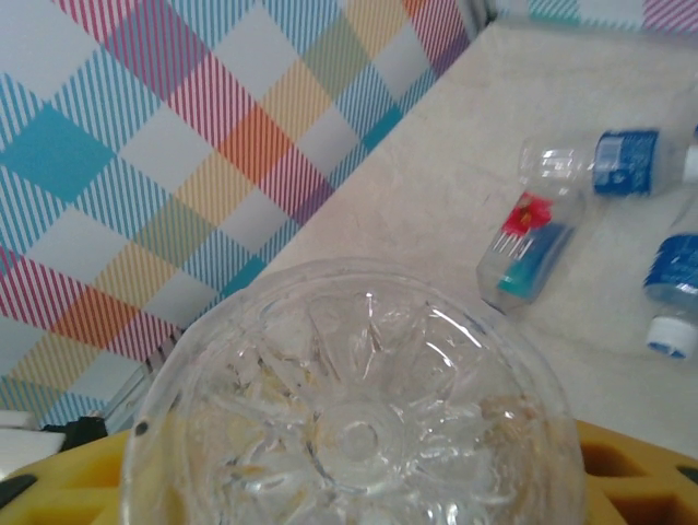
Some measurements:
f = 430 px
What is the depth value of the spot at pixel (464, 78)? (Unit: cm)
64.3 cm
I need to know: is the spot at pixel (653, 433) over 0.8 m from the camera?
No
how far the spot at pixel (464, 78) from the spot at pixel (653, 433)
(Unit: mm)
518 mm
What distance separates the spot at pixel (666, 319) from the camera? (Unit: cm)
32.5 cm
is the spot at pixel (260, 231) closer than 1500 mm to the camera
Yes
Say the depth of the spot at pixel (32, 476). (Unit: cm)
6.2 cm
